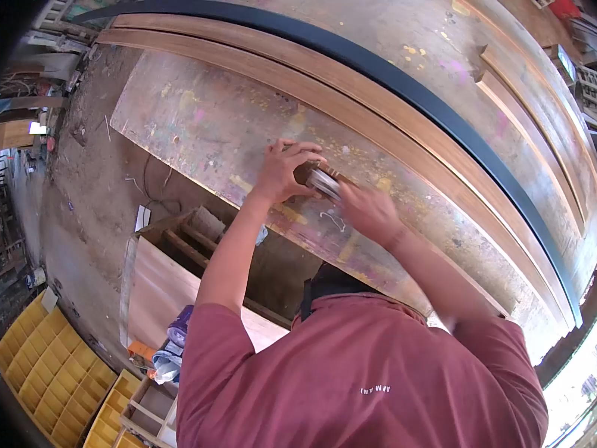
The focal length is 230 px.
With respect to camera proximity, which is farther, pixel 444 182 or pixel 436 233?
pixel 436 233

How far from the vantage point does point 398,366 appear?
21.7cm

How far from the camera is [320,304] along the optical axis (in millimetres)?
552

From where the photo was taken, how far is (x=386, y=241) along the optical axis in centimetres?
40.5

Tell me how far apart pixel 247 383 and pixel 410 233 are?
369 mm

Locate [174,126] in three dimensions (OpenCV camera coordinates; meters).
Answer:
(-0.336, -0.262, 0.511)

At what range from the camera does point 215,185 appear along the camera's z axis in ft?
1.78

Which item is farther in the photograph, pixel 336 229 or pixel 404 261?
pixel 336 229

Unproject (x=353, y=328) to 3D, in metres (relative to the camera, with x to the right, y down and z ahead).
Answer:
(0.089, 0.174, 0.346)

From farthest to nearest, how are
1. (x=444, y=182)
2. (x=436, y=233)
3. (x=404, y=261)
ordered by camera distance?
(x=436, y=233), (x=444, y=182), (x=404, y=261)

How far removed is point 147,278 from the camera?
0.74 meters

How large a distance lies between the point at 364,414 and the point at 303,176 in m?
0.46

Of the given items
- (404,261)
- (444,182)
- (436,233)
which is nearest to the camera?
(404,261)

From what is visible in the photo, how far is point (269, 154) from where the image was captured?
19.59 inches

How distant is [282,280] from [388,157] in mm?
1156

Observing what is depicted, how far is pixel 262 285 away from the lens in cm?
144.8

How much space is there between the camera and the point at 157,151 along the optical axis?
527mm

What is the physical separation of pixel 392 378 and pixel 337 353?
8.8 centimetres

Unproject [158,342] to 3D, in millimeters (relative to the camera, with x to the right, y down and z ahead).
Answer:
(-686, 555, 841)

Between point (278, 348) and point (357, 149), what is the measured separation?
0.44 m

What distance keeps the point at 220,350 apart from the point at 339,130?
1.612 feet

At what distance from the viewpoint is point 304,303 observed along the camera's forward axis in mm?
569
